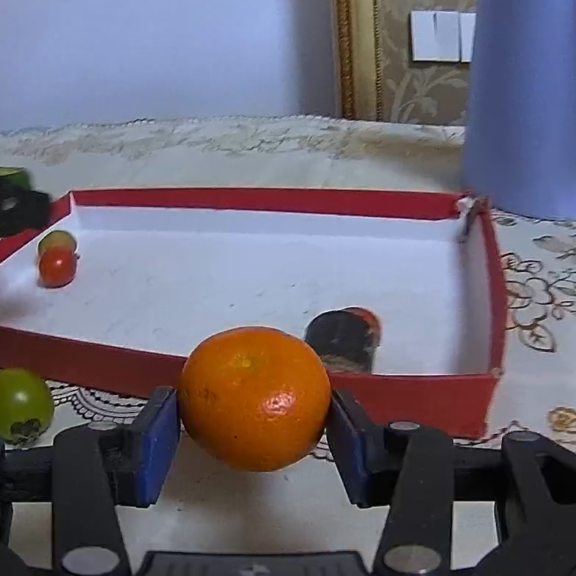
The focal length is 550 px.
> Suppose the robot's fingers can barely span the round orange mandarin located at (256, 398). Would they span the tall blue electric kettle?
no
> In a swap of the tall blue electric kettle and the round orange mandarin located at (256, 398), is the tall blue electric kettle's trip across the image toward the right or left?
left
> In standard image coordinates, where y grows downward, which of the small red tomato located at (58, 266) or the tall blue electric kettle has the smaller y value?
the tall blue electric kettle
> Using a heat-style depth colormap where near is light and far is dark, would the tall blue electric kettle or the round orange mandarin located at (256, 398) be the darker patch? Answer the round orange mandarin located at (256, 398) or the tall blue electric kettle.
the tall blue electric kettle
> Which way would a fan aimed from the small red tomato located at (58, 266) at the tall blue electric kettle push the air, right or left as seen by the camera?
right
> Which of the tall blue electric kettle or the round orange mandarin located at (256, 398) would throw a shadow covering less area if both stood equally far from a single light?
the round orange mandarin
